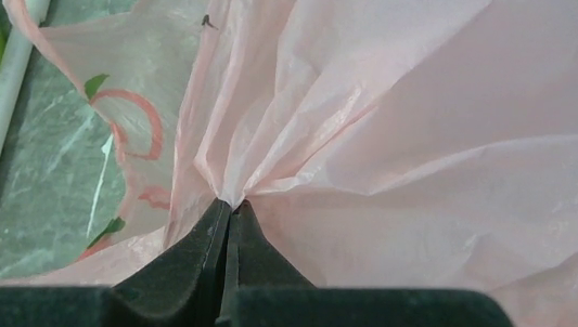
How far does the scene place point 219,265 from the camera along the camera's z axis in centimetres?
9.4

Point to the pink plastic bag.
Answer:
(432, 87)

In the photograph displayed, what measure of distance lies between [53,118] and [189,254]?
43.7cm

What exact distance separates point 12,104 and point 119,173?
0.15 m

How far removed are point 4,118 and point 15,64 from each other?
0.194ft

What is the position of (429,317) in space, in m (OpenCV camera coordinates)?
(0.010, 0.011, 0.033)

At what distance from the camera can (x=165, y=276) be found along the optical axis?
0.272ft

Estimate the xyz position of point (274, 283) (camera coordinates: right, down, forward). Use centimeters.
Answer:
(-0.3, 2.1, 8.2)

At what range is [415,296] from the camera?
0.113ft

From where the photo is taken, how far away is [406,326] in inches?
1.29

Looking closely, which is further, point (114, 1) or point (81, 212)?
point (114, 1)

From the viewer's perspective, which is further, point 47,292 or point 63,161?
point 63,161

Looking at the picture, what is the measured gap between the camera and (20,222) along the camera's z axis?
442 millimetres

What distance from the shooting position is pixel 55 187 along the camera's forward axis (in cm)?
44.0

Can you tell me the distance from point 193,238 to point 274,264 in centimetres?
2.4

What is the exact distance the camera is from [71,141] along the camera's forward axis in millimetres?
450

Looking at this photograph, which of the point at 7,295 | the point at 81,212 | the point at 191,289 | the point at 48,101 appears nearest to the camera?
the point at 7,295

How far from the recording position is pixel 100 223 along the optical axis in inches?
16.32
